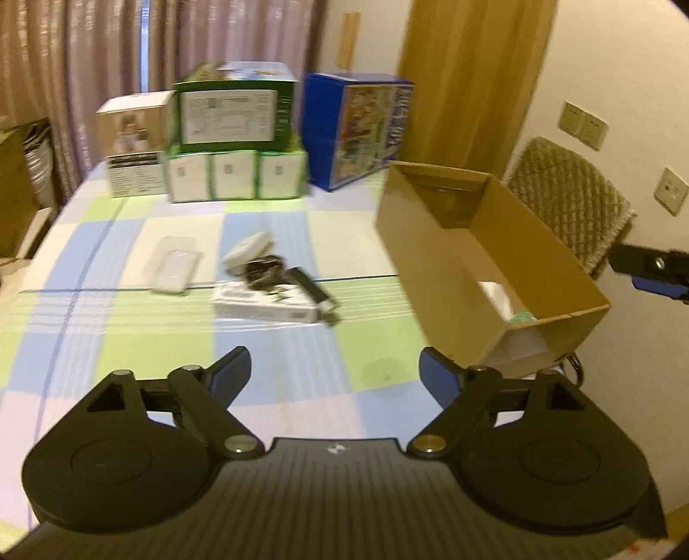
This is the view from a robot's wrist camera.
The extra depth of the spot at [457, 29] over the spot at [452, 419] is 54.2 cm.
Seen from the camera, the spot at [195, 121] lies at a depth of 44.9 cm.
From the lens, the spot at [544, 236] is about 42.1 cm away.
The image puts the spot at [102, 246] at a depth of 42.3 cm.
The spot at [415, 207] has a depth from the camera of 40.5 cm.
